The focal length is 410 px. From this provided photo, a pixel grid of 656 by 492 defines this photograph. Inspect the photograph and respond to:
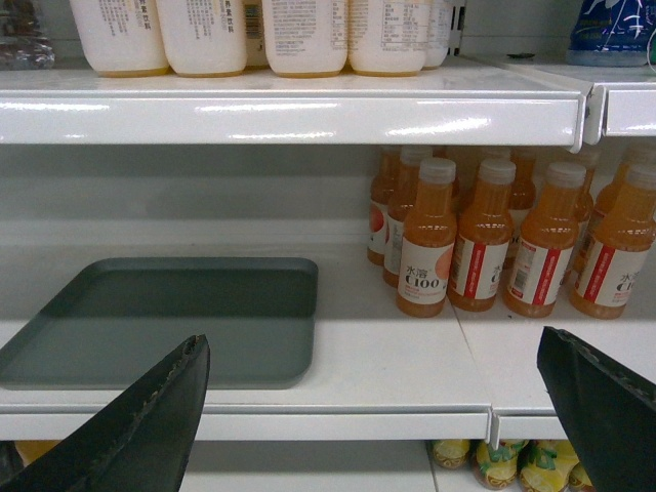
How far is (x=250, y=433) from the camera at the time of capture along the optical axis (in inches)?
15.84

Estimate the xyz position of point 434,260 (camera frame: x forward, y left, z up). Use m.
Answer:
(0.486, -0.115, -0.007)

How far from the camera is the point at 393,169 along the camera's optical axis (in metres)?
0.57

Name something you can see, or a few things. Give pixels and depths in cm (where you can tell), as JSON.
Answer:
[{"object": "tray", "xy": [164, 319]}, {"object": "shelf", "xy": [390, 360], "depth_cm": 46.1}]

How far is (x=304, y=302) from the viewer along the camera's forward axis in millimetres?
549

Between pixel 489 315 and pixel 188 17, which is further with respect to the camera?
pixel 489 315

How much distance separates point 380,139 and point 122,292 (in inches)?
18.37

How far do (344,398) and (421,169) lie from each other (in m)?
0.26

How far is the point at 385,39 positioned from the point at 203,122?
15.1 centimetres

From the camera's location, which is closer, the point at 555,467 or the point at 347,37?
the point at 347,37

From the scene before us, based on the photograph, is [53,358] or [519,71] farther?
[53,358]

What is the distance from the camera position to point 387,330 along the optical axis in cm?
50.6

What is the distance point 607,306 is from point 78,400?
2.011ft

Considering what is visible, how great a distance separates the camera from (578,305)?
53.7 cm

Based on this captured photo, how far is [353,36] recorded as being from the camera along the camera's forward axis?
0.32 meters

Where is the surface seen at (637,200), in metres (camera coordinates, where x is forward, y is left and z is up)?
(0.468, -0.341, 0.062)

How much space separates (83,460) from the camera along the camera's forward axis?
0.206 ft

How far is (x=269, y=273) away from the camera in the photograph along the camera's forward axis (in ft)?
2.00
